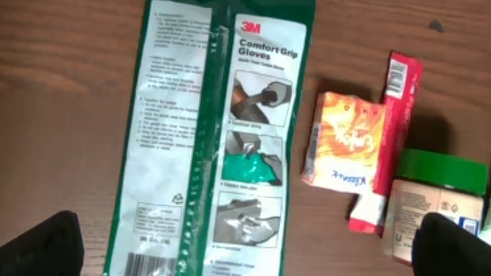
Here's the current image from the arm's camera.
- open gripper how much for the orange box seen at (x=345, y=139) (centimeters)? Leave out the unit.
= 5.6
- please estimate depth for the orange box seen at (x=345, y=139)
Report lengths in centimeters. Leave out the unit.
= 33.7
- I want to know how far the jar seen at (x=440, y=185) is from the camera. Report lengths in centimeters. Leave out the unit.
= 31.0
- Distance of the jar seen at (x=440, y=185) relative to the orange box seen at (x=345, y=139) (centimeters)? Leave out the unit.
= 7.5
